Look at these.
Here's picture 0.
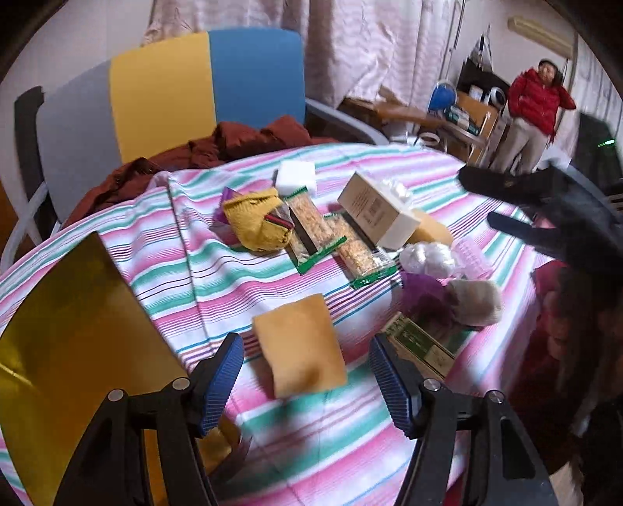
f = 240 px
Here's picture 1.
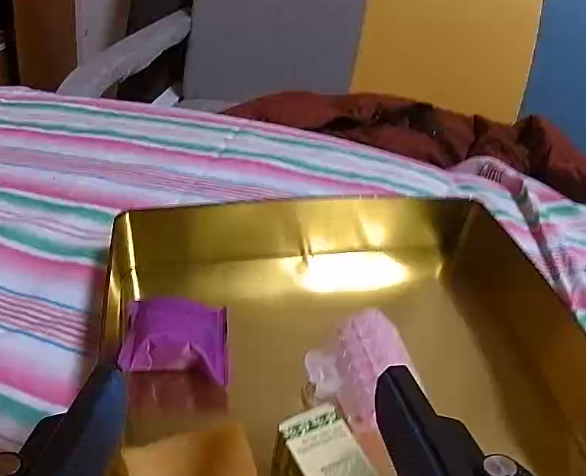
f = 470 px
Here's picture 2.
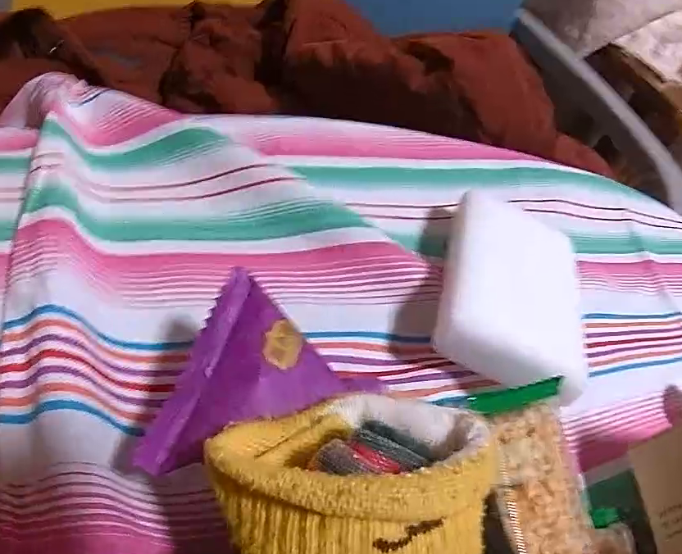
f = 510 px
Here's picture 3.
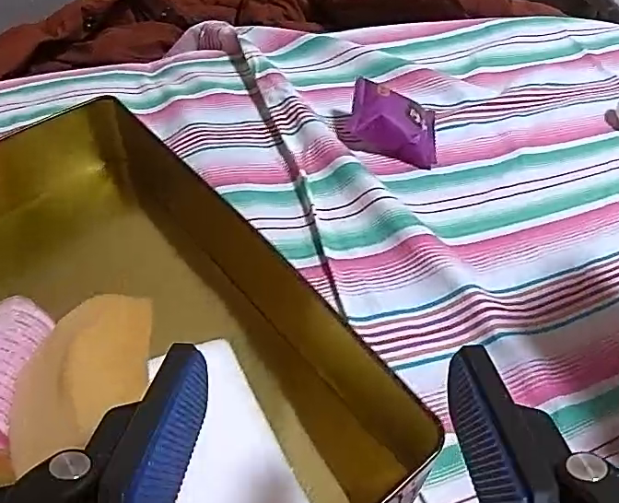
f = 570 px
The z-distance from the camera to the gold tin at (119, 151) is 34.2 cm.
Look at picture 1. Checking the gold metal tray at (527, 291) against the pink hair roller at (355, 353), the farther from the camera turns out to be the gold metal tray.
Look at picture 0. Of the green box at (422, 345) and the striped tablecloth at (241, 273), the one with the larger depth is the striped tablecloth.
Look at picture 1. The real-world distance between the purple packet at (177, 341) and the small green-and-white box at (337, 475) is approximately 10.9 cm.
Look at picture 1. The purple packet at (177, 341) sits 24.0 cm from the camera.
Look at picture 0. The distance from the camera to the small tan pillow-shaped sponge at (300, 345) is 16.3 cm.
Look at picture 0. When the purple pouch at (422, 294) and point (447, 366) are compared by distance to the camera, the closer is point (447, 366).
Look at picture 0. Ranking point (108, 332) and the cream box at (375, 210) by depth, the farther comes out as the cream box at (375, 210).
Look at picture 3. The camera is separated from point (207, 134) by 37.4 cm.
